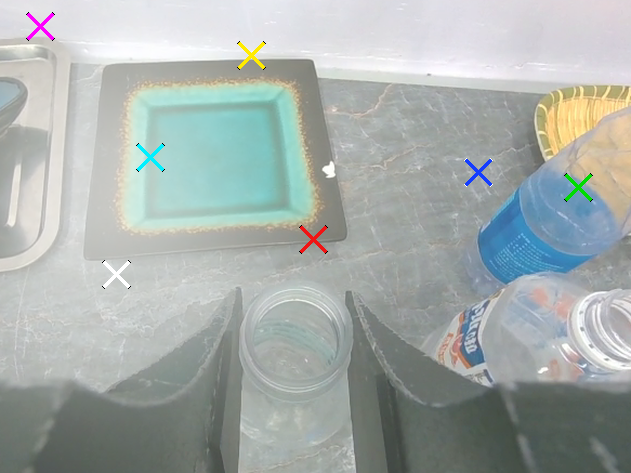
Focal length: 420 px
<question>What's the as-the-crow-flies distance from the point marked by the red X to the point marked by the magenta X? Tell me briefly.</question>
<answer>Best guess: 366 millimetres.</answer>
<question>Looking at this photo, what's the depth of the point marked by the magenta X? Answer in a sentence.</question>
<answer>It's 429 millimetres away.</answer>
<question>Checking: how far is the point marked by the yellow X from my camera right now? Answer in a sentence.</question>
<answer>The point marked by the yellow X sits about 462 millimetres away.</answer>
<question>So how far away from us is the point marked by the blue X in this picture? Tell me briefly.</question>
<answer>421 millimetres from the camera.</answer>
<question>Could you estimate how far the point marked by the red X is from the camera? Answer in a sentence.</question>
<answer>The camera is 352 millimetres from the point marked by the red X.</answer>
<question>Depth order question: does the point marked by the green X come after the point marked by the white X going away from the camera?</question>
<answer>no</answer>
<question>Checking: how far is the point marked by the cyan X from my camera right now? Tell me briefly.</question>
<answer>Roughly 376 millimetres.</answer>
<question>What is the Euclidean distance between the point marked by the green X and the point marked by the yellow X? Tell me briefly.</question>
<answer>Close to 357 millimetres.</answer>
